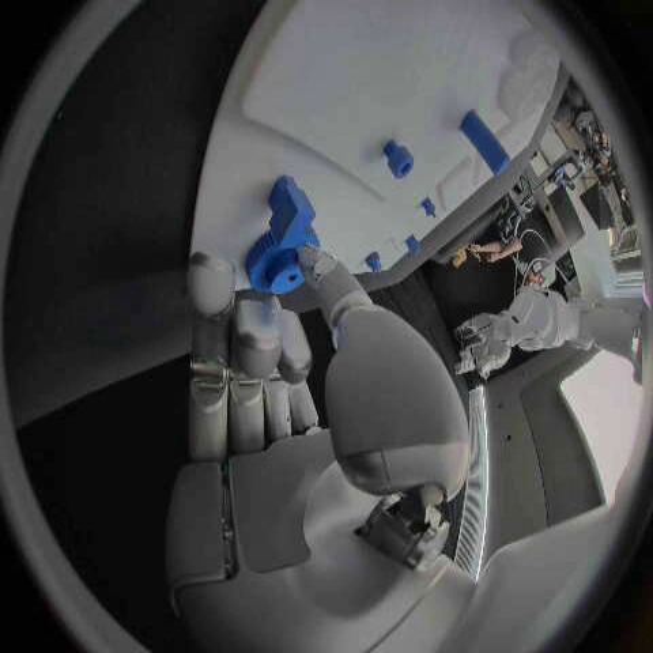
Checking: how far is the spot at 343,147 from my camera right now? 7.0 cm.
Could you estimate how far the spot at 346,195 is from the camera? 12.1 cm.
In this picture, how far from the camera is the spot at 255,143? 6.1 cm.
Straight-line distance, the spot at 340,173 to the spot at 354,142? 3.1 cm.
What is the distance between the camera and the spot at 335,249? 18.7 cm.
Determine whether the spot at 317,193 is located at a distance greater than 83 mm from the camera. Yep.
